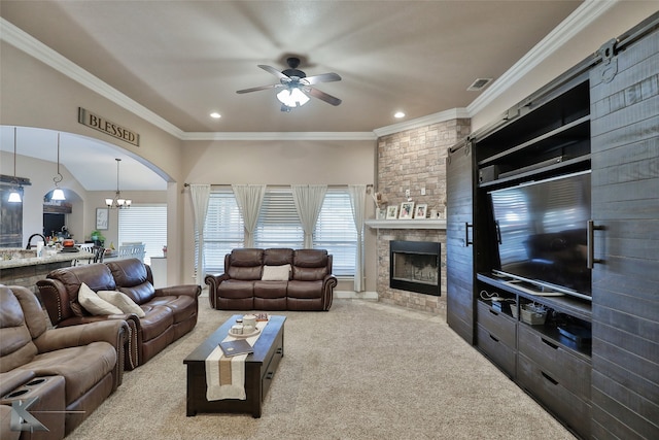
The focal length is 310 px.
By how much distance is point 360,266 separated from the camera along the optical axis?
226 inches

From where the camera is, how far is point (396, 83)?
3.79 metres

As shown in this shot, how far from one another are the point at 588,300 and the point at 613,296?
55 centimetres

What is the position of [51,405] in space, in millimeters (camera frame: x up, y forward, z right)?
(-1066, 1774, -1596)

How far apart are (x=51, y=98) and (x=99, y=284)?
1.99 m

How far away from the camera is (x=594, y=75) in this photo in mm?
1881

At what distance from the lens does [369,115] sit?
488 centimetres

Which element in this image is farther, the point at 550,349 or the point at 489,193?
the point at 489,193

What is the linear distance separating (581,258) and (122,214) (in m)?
11.3

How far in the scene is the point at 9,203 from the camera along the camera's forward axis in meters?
7.17

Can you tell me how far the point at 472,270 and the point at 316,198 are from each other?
3.15 m

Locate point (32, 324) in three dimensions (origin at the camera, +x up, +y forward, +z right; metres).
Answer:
(-0.78, 2.31, -2.22)

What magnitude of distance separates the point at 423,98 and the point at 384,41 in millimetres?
1515

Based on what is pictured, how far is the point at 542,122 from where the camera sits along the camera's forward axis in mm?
2873

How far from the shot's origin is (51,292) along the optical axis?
279 centimetres

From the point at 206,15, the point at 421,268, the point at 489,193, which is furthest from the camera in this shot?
the point at 421,268

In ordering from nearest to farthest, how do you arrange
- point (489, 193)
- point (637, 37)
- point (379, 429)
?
point (637, 37) → point (379, 429) → point (489, 193)

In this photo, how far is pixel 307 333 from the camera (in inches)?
153

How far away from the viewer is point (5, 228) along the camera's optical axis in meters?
7.08

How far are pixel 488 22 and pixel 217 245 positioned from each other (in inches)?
210

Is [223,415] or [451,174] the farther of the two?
[451,174]

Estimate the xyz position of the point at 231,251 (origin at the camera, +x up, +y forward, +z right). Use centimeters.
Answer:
(-60, 577, -184)

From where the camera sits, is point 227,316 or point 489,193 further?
point 227,316
